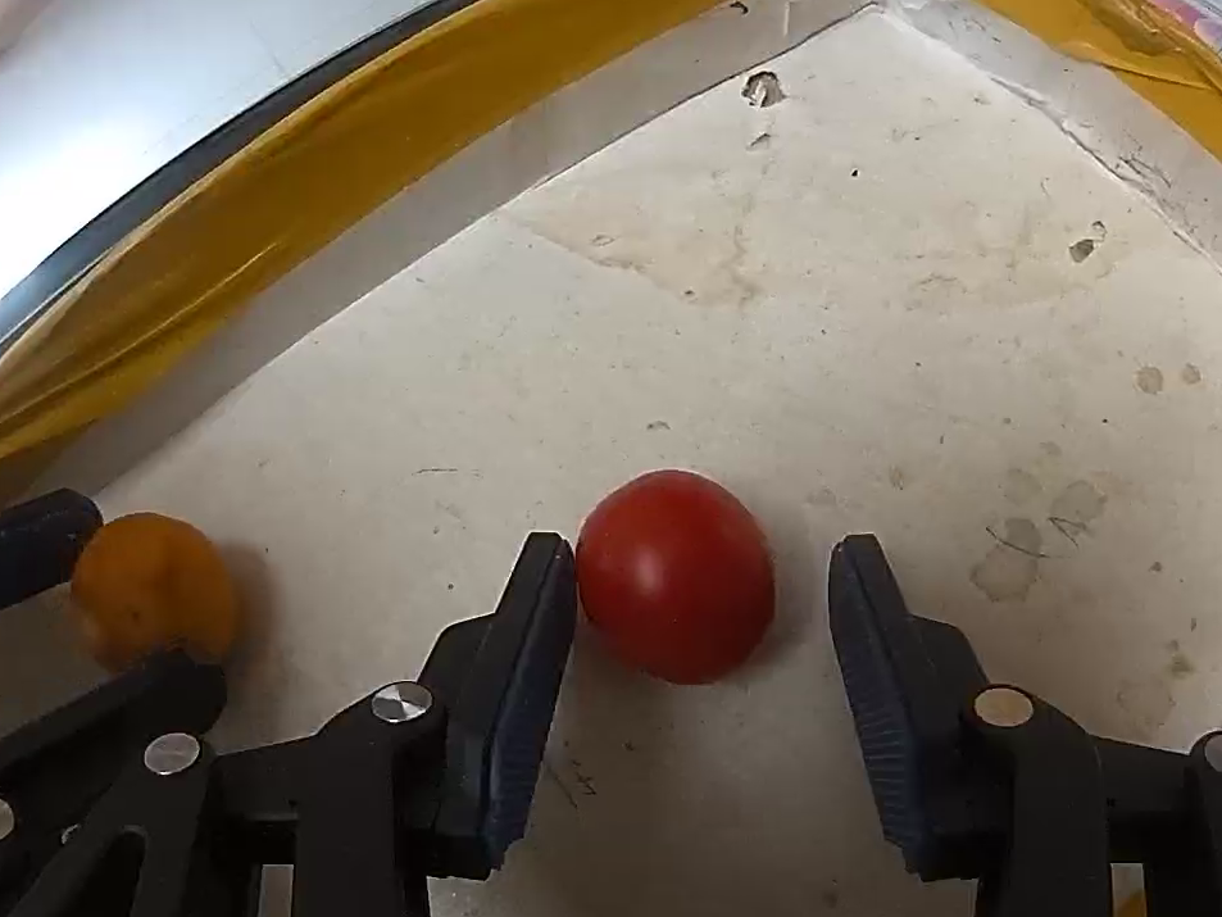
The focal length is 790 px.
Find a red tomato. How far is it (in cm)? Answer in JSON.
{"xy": [673, 562], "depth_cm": 10.8}
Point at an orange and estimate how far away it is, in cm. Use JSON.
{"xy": [154, 585], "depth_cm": 10.8}
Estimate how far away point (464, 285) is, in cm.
16.3
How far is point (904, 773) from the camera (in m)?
0.073
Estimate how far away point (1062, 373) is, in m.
0.146
